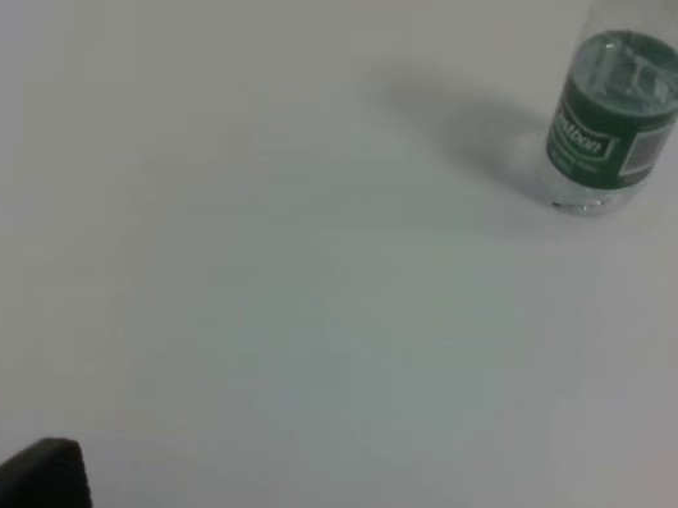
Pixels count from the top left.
Quick check: width of the green label at [627, 86] in metres? Digits only.
0.053

How much length does the green label at [627, 86] have in metres? Digits only.
0.080

